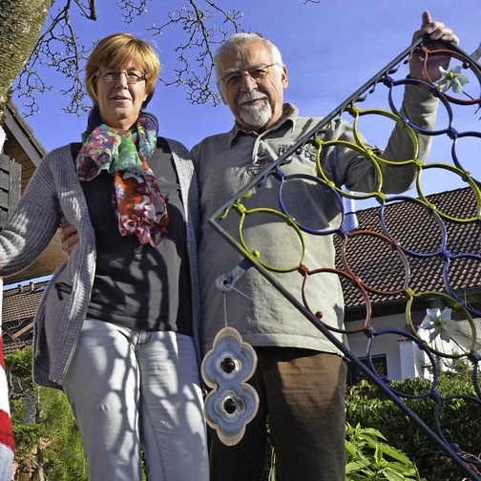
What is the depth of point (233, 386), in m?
2.184
